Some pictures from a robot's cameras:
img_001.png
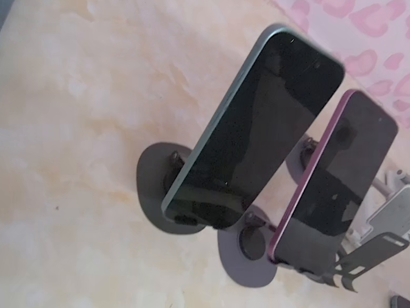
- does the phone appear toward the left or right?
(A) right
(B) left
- (A) right
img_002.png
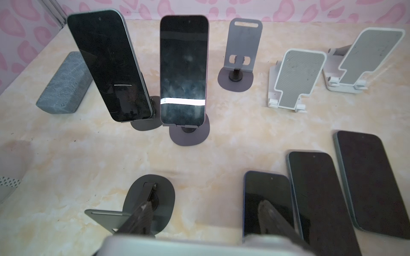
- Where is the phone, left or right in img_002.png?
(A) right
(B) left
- (B) left
